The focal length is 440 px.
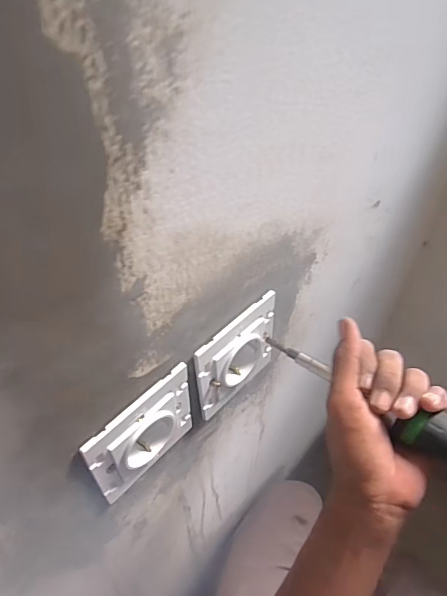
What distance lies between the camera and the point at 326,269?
0.409m

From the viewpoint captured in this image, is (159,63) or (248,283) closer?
(159,63)

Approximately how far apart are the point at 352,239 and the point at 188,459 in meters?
0.258

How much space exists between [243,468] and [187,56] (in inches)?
18.41

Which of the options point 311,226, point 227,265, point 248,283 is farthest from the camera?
point 311,226

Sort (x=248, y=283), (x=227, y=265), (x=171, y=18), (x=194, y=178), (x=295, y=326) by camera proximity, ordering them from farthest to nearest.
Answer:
1. (x=295, y=326)
2. (x=248, y=283)
3. (x=227, y=265)
4. (x=194, y=178)
5. (x=171, y=18)

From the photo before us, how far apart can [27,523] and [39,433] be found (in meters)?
0.065

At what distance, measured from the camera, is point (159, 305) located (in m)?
0.236

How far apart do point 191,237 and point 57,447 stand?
0.423ft

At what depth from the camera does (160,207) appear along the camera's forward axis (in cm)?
20.2

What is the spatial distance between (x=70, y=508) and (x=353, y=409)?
0.191 meters

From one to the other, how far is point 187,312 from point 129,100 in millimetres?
124

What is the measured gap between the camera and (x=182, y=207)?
21.4 centimetres

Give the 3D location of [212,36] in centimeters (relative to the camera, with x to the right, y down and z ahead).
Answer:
(-0.4, -9.8, 18.3)

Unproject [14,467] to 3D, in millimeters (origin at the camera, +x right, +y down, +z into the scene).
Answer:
(-100, 82, 204)

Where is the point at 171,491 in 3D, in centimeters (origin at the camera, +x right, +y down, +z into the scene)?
(-4.6, 17.3, 37.2)

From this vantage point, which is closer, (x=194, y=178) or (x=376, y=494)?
(x=194, y=178)

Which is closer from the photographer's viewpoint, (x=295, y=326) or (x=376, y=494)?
(x=376, y=494)

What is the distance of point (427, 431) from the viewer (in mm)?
272

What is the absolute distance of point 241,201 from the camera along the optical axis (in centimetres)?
24.9

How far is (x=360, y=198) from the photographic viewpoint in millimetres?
395

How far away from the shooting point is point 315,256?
1.226ft

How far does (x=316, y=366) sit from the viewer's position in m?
0.320
